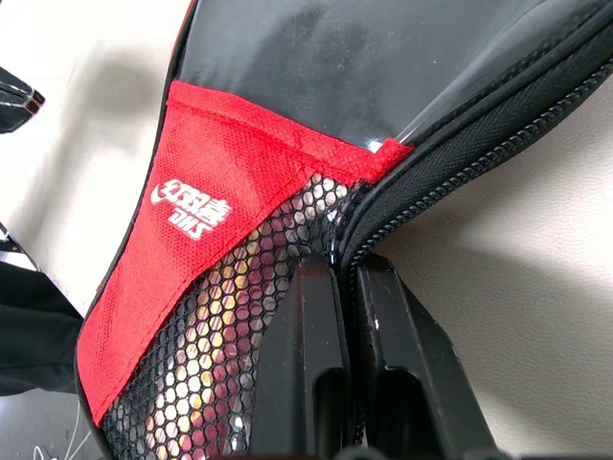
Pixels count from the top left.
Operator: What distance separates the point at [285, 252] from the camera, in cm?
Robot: 10.0 cm
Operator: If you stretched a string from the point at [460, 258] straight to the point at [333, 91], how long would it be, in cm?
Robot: 5.7 cm
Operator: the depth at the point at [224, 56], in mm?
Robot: 126 mm
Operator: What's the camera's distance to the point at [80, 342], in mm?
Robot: 152 mm
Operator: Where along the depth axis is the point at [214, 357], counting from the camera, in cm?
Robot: 9.7 cm
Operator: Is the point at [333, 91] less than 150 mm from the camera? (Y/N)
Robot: Y
